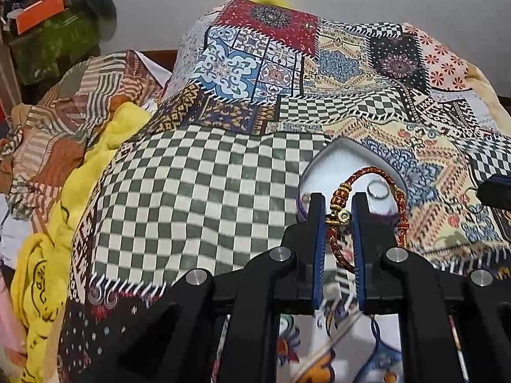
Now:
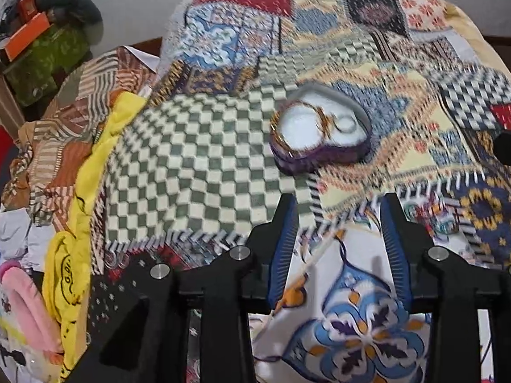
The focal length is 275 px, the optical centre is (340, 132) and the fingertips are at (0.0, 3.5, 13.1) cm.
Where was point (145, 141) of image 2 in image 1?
[149, 169]
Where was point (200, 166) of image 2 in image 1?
[212, 213]
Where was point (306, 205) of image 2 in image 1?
[331, 274]
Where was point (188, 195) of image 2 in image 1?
[196, 246]
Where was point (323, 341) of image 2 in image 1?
out of view
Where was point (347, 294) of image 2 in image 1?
[382, 375]
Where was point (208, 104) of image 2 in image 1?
[225, 142]
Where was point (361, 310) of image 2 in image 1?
out of view
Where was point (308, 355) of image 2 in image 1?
out of view
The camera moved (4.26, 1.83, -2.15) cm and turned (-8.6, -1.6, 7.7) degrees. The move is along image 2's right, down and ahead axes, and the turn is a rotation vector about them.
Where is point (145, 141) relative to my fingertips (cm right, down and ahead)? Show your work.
Match in image 1: (149, 169)
Lens distortion: too large to triangulate
Depth ≈ 25.4 cm
Right of the camera ≈ -22.1 cm
Down from the camera ≈ 0.9 cm
Offset = (right, down, depth) - fingertips = (-22.1, 0.9, 25.4) - (0.0, 3.5, 13.1) = (-22.1, -2.6, 12.3) cm
Would the fingertips close on that exact spot? no
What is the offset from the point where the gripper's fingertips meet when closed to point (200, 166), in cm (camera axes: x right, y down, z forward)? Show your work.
Match in image 1: (212, 213)
Lens distortion: too large to triangulate
Depth ≈ 25.3 cm
Right of the camera ≈ -14.2 cm
Down from the camera ≈ 3.4 cm
Offset = (right, down, depth) - fingertips = (-14.2, 3.4, 25.3) - (0.0, 3.5, 13.1) = (-14.2, -0.1, 12.2) cm
Would the fingertips close on that exact spot? no
